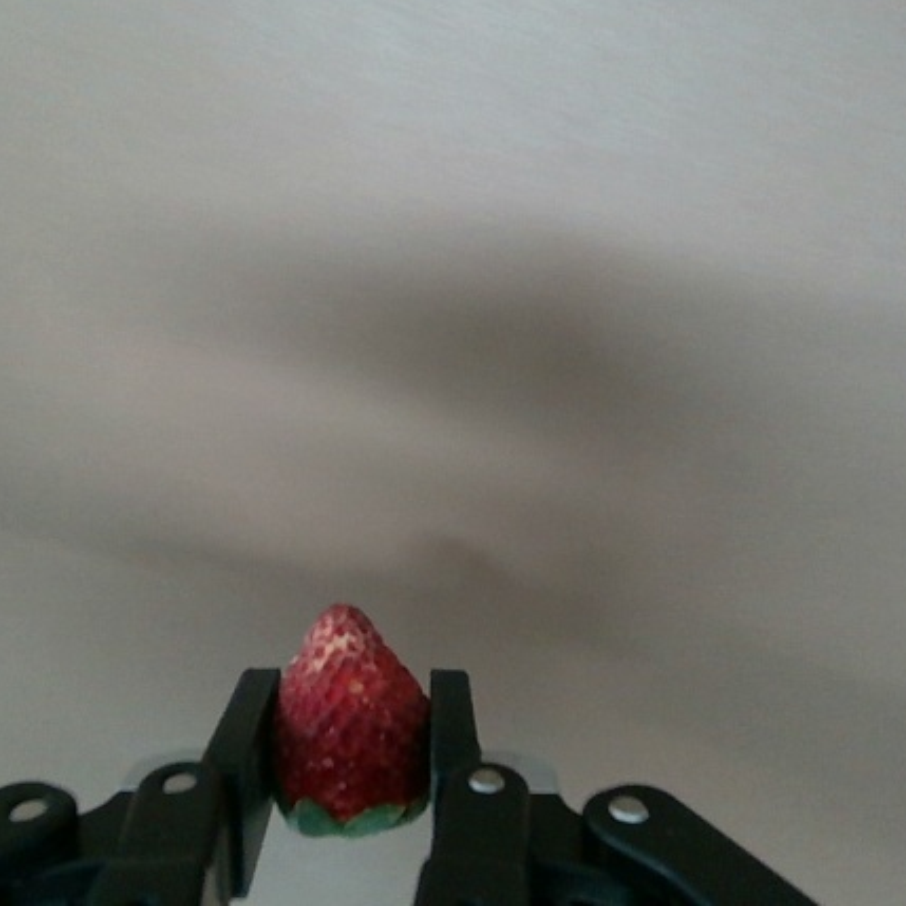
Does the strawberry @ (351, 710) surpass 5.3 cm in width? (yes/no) No.
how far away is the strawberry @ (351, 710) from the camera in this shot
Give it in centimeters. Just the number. 13.6
